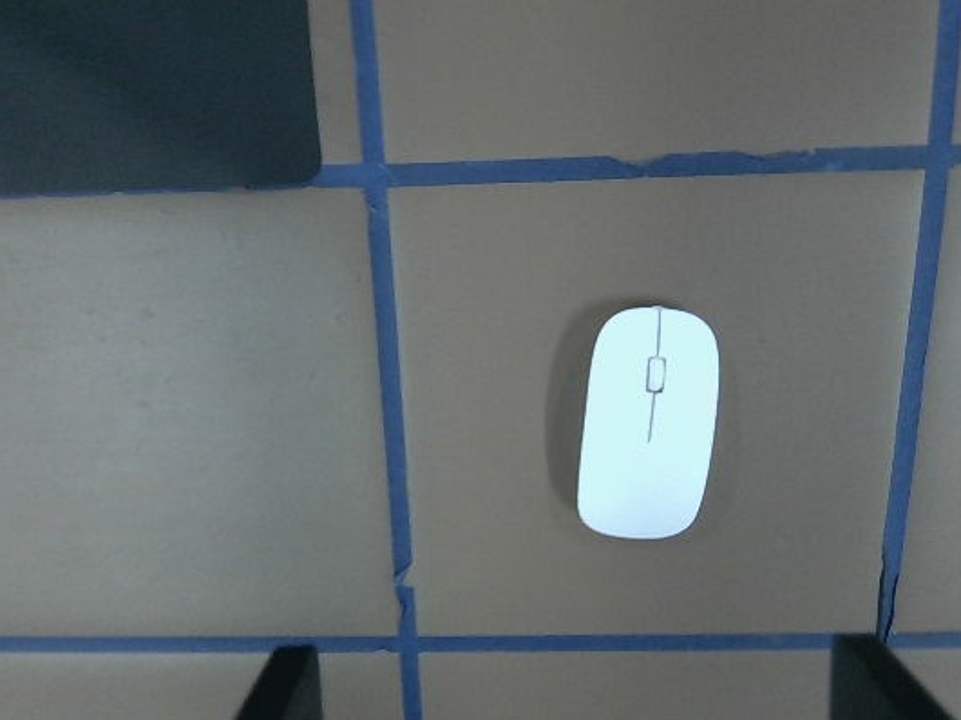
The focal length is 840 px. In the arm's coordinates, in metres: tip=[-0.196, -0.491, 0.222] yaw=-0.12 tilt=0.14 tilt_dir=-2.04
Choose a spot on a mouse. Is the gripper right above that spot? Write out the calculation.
Mouse: pixel (652, 391)
Going straight down, the gripper lands at: (559, 355)
Error right in the picture ≈ 0.041 m
Error up in the picture ≈ -0.013 m
Picture right, in the arm's axes = (cos(yaw), sin(yaw)) = (cos(-0.12), sin(-0.12)) = (0.993, -0.120)
Picture up, in the arm's axes = (-sin(yaw), cos(yaw)) = (0.120, 0.993)
Move = error right · picture right + error up · picture up = 0.041 · (0.993, -0.120) + (-0.013) · (0.120, 0.993) = (0.039, -0.018) m
Target = tip + move = (-0.196, -0.491) + (0.039, -0.018) = (-0.157, -0.509) m
Distance to move = √(0.039² + (-0.018)²) = 0.043 m
Lined up (within 0.02 m)? 0.043 ≥ 0.02, so no
